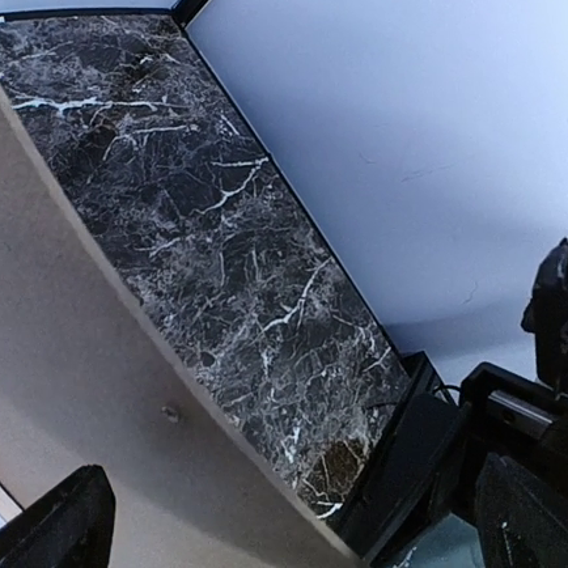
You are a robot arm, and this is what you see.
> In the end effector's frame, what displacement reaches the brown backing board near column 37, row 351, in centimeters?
8.2 to the left / 0.8 up / 4.0 forward
